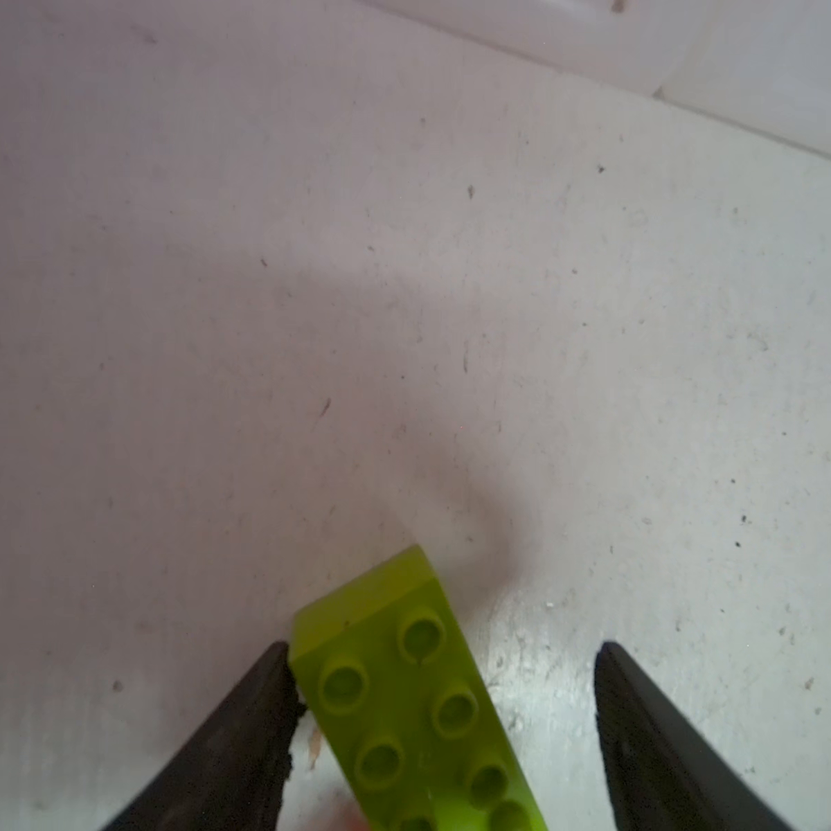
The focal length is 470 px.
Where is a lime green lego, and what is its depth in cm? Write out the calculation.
Location: (382, 665)
Edges: (334, 753), (484, 686)
Size in pixels = sqrt((484 - 334)^2 + (753 - 686)^2) = 164 px
Physical size ≈ 3.1 cm
Distance from the camera = focal length * physical size / size in pixels = 470 * 3.1 / 164 = 8.9 cm
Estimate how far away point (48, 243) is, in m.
0.09
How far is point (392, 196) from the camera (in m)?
0.10
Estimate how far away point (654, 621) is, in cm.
12.8
